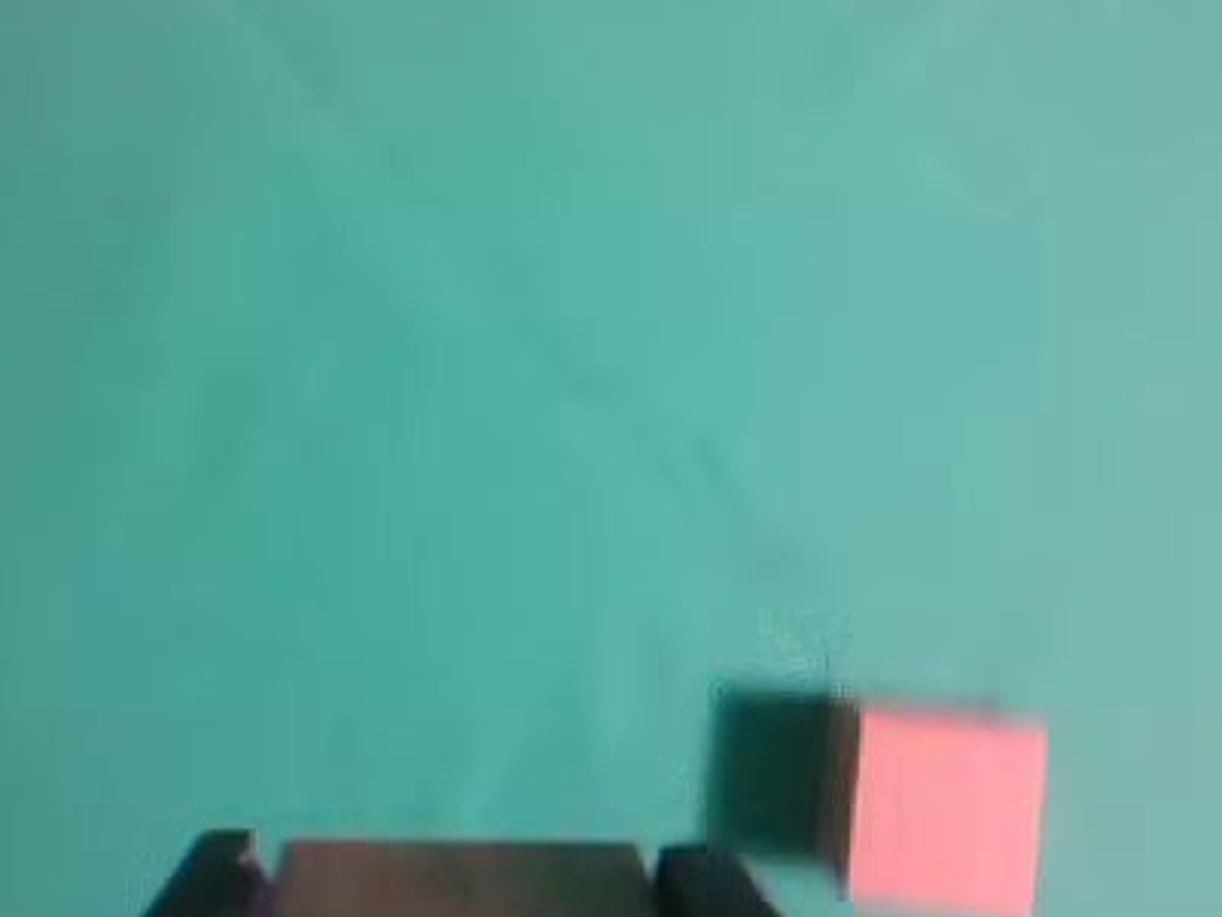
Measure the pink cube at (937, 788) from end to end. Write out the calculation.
Actual span ≈ 3.2 cm
Edges: (925, 909), (945, 712)
Span in pixels = √((945 − 925)² + (909 − 712)²) = 198 px
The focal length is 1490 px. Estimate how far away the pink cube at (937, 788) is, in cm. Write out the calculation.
Depth = focal length × actual span ÷ span in pixels = 1490 × 3.2 ÷ 198 = 24.1 cm
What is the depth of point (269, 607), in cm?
28.0
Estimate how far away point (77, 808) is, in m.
0.280
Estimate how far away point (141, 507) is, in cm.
28.2
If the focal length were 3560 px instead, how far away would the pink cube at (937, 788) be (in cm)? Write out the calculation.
Depth = focal length × actual span ÷ span in pixels = 3560 × 3.2 ÷ 198 = 57.5 cm
